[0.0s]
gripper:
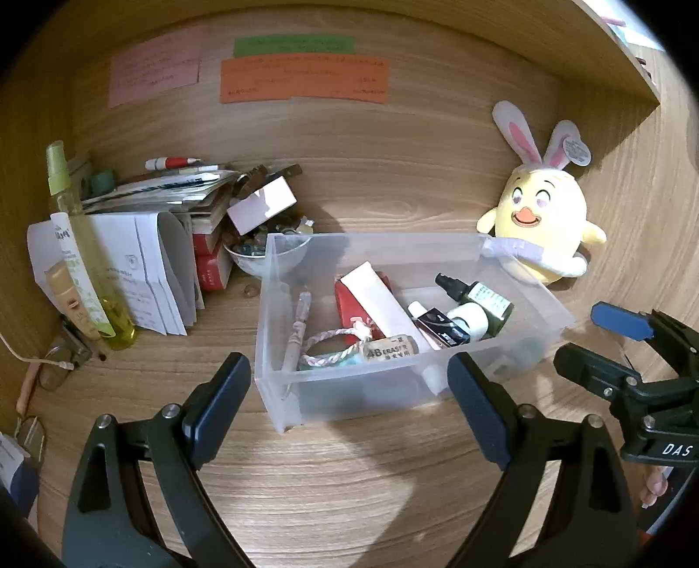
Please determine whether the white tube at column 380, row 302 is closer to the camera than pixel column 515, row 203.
Yep.
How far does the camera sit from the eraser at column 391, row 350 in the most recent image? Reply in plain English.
It's 20.0 cm away.
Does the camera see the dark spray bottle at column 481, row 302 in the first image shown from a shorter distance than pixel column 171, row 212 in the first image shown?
Nope.
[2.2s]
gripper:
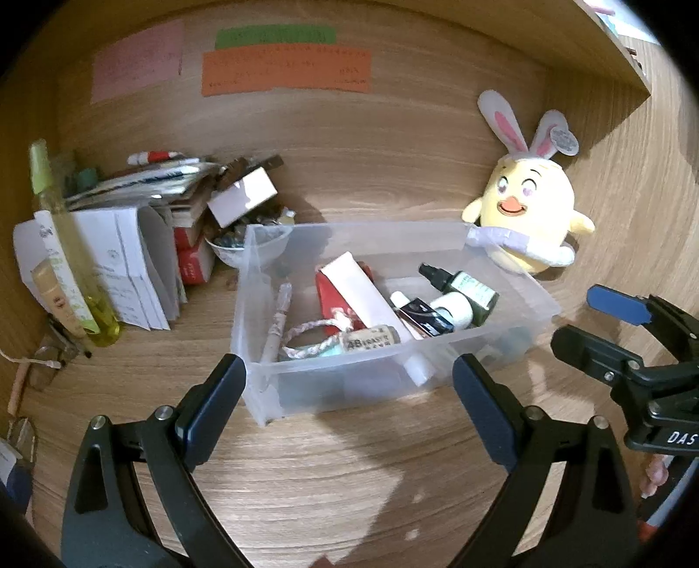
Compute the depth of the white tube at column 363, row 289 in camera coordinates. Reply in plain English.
It's roughly 24.5 cm from the lens.
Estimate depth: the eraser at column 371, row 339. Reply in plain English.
I'd estimate 20.0 cm.
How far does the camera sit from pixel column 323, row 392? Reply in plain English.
Around 15.8 cm.
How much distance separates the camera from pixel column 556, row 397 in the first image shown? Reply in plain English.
19.1 cm.
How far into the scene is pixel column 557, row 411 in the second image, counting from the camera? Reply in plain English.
Roughly 17.6 cm from the viewpoint.
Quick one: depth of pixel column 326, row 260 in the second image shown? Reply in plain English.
It's roughly 28.2 cm from the lens.
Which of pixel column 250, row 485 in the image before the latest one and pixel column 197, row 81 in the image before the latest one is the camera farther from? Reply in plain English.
Pixel column 197, row 81 in the image before the latest one is further away.
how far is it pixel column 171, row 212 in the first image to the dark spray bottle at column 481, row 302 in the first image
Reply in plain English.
My estimate is 30.2 cm.
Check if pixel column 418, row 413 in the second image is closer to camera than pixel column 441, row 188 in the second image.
Yep.
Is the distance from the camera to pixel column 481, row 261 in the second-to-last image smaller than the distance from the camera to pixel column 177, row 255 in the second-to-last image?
Nope.
